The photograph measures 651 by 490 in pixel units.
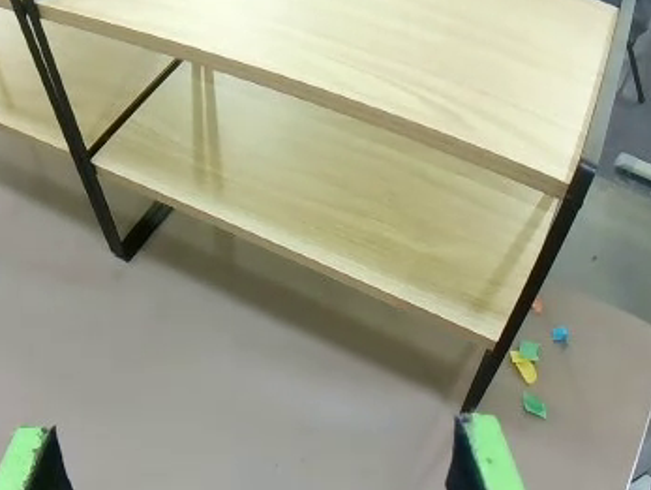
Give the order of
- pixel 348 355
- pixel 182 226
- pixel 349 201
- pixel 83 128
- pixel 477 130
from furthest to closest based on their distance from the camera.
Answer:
pixel 182 226 > pixel 348 355 > pixel 83 128 > pixel 349 201 > pixel 477 130

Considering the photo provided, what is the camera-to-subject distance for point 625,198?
1818 mm

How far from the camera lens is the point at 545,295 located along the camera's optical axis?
0.711 metres

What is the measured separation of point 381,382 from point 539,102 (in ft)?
1.132

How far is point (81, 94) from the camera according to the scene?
0.649 metres

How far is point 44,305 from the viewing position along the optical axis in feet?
2.263

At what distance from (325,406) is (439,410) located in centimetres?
11.1

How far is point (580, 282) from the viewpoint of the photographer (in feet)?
5.380

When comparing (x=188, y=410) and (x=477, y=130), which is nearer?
(x=477, y=130)

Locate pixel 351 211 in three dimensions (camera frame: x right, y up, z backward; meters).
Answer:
(0.022, 0.028, -0.570)

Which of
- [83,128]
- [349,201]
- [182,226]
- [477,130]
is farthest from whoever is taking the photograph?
[182,226]

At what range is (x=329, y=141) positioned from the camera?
61.6cm

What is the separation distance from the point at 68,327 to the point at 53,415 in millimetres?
102

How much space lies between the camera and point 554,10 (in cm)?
45.6

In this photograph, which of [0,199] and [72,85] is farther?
[0,199]

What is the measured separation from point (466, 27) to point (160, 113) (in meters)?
0.325

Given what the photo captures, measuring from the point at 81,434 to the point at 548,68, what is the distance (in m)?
0.520

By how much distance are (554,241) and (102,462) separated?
0.449 metres

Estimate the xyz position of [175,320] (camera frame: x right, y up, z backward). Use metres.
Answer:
(-0.155, -0.078, -0.685)

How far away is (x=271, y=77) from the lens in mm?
406

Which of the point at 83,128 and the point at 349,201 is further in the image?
the point at 83,128

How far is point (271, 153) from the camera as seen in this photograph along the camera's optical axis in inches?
23.91

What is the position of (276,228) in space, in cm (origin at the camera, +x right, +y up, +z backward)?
(-4.0, 1.4, -55.7)
